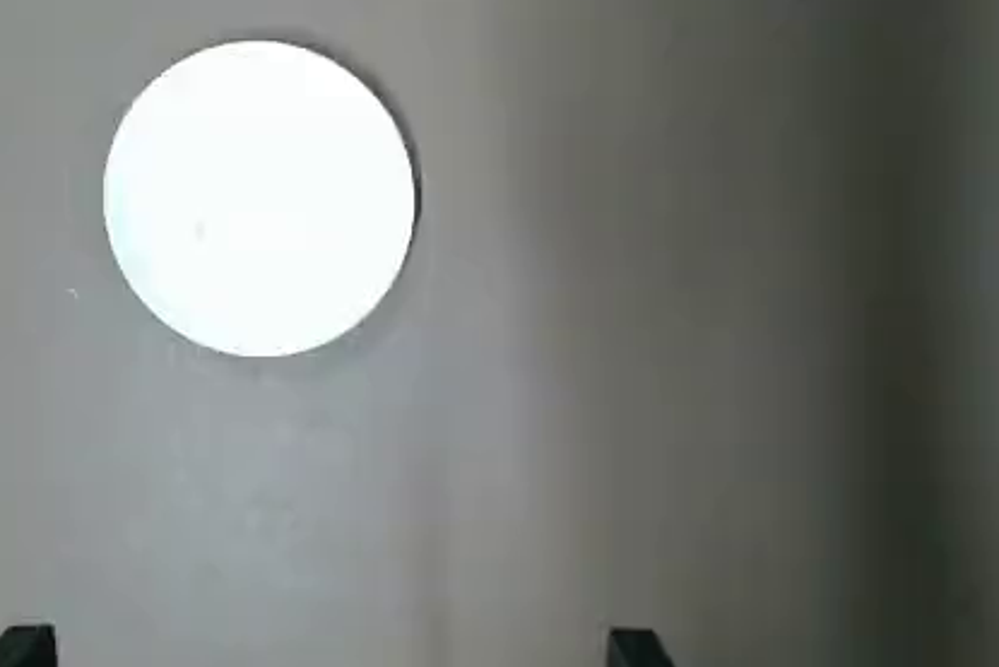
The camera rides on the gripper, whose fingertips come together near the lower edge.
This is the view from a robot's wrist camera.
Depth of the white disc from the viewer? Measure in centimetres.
Looks like 56.7 centimetres.

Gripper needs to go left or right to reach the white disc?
Left for the white disc.

